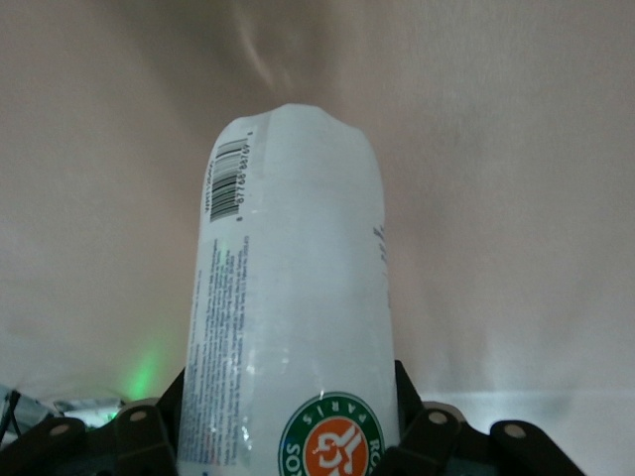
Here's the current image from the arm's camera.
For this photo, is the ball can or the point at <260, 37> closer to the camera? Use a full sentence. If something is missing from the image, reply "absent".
Weighing the ball can against the point at <260, 37> for camera distance, the nearer is the ball can.
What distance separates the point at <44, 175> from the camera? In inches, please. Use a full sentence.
The point at <44, 175> is at a depth of 11.6 inches.
